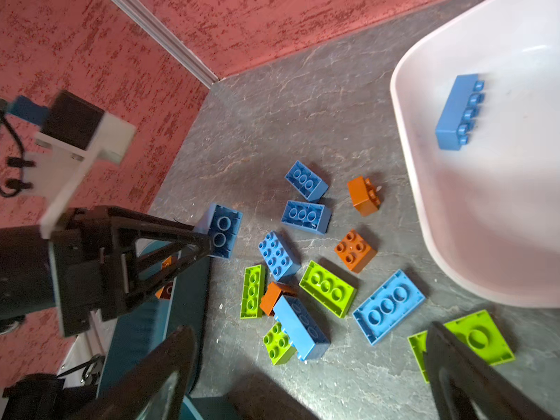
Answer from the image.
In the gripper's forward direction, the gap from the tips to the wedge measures 14.2 cm.
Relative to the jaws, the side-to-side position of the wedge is 8.2 cm to the left.
